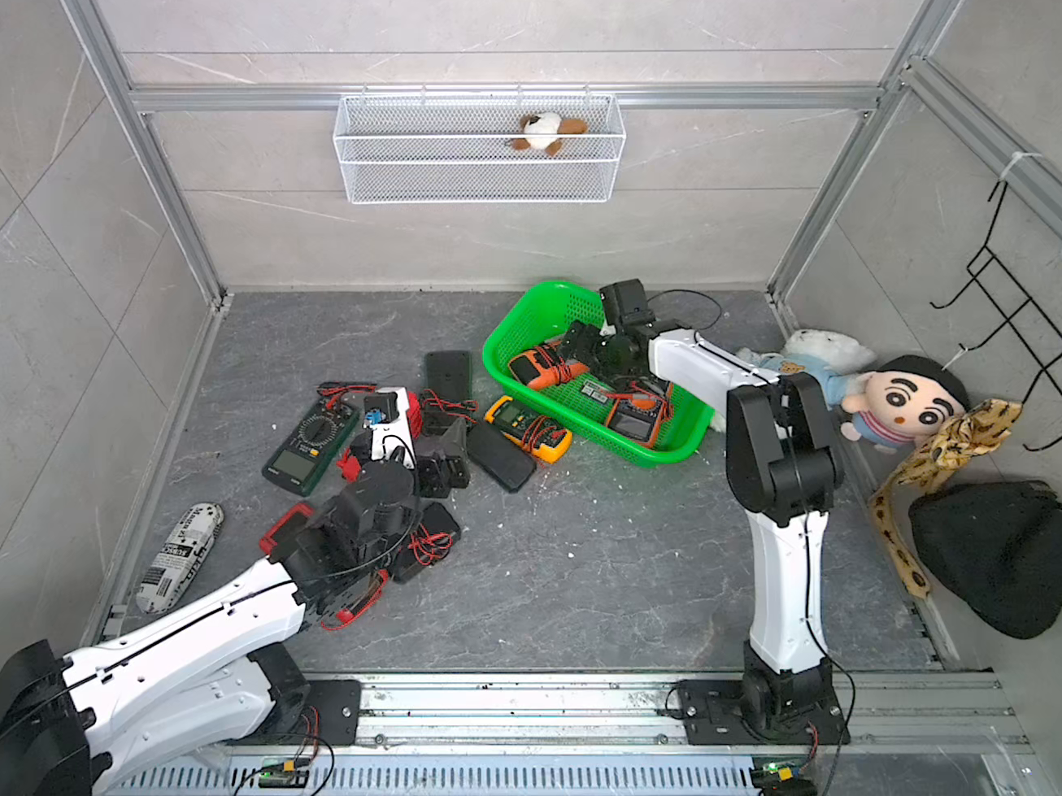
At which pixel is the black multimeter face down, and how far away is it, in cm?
(506, 461), 94.5 cm
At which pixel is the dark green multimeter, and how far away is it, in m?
(296, 464), 0.955 m
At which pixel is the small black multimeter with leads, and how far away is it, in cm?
(435, 533), 86.1 cm
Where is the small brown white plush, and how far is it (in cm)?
(546, 131), 88.1 cm
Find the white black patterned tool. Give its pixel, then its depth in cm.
(195, 534), 86.6 cm
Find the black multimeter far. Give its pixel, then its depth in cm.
(447, 398), 101.9 cm
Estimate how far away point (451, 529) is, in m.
0.866
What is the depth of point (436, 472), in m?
0.675
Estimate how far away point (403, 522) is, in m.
0.601
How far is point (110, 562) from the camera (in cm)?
92.6
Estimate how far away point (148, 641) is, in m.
0.465
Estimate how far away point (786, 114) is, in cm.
97.8
